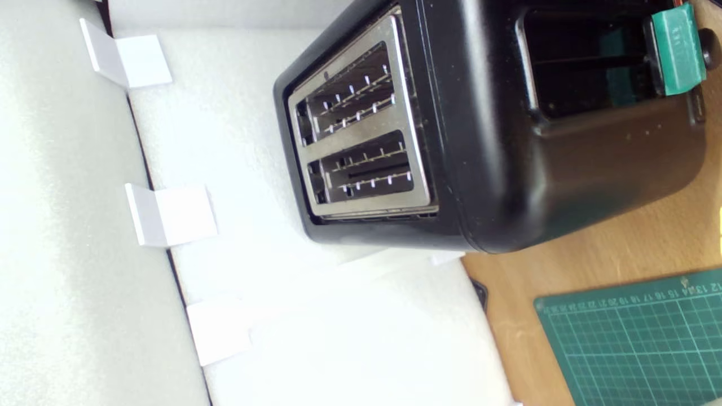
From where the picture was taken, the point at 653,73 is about 26.7 centimetres away.
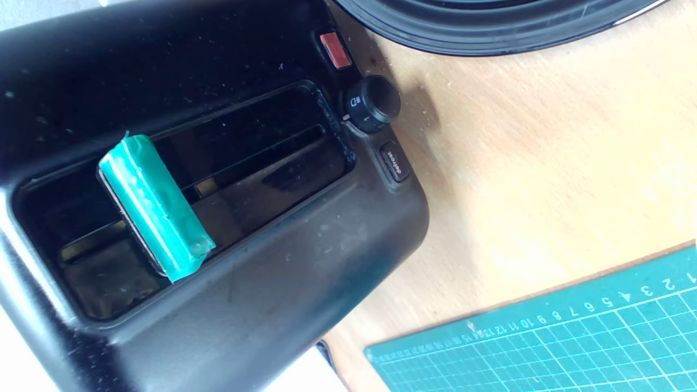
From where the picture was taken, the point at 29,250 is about 13.6 centimetres away.
